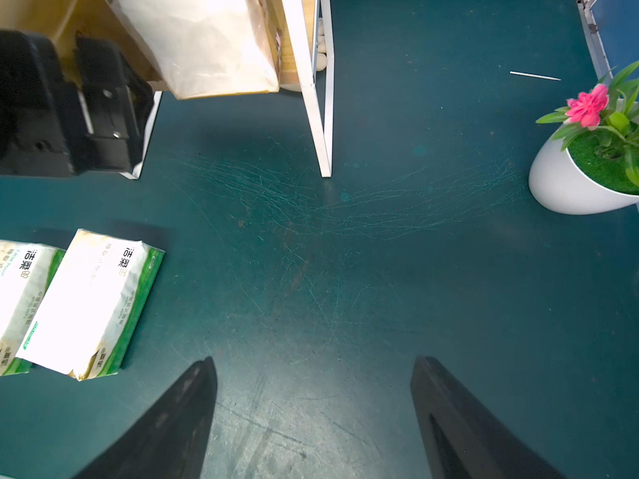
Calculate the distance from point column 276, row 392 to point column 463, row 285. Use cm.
23.6 cm
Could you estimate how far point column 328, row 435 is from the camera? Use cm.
28.2 cm
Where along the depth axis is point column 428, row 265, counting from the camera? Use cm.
32.3 cm
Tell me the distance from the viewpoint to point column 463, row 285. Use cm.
31.4 cm
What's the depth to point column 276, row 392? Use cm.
29.6 cm
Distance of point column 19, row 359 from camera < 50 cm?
yep
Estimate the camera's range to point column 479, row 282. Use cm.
31.4 cm
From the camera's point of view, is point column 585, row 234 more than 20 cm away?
yep
